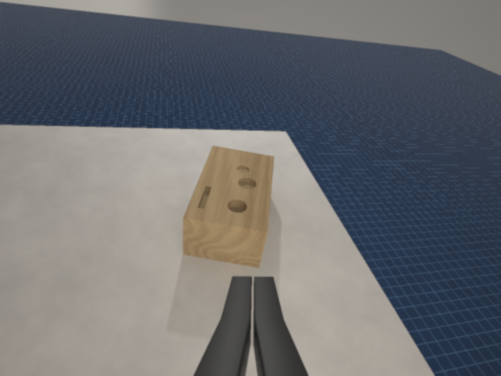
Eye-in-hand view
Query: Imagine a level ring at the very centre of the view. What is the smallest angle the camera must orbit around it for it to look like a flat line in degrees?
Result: 38
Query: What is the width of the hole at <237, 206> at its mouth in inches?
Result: 0.9
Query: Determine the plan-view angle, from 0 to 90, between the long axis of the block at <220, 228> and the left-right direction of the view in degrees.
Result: 84
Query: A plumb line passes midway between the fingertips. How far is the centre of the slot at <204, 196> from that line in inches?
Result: 7.3
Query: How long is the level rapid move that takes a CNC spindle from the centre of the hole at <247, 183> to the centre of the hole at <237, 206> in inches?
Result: 1.8
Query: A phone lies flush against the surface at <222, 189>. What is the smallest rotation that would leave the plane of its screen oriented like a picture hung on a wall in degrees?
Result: 90
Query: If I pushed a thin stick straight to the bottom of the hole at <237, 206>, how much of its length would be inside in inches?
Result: 0.4
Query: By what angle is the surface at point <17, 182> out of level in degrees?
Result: 0
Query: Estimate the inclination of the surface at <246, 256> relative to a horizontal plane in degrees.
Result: 90
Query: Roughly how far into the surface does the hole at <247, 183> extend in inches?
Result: 0.2
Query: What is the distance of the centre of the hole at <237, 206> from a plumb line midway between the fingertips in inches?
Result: 6.8
